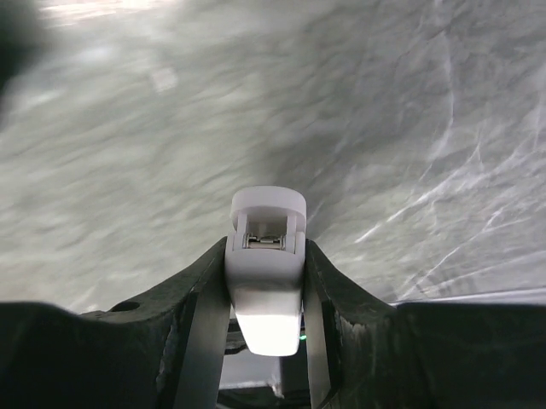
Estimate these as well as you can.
Operator: Which of the two, the spot at (455, 242) or the spot at (443, 92), is further from the camera?
A) the spot at (455, 242)
B) the spot at (443, 92)
Robot: A)
Operator: Which of the two, the spot at (21, 270) or the spot at (344, 87), is further from the camera?
A) the spot at (21, 270)
B) the spot at (344, 87)
Robot: A)
Operator: Which of the two, the spot at (245, 88) or the spot at (395, 268), is further from the camera?
A) the spot at (245, 88)
B) the spot at (395, 268)
Robot: B)
Operator: camera to the spot at (343, 173) distance pls
A) 0.166 m
B) 0.083 m
C) 0.041 m
Robot: A)
Operator: Kindly provide the distance between the spot at (21, 270) and the spot at (245, 88).
A) 0.476 m
B) 0.106 m
C) 0.050 m
D) 0.225 m
Robot: D)
Operator: Tell me how far it is between the spot at (455, 242) and the spot at (395, 268).
A) 0.109 m
B) 0.052 m
Robot: B)
Operator: Estimate, in the real 3D scene, the distance from the spot at (344, 87) to the spot at (443, 92).
A) 0.023 m
B) 0.039 m
C) 0.007 m
D) 0.013 m
Robot: B)
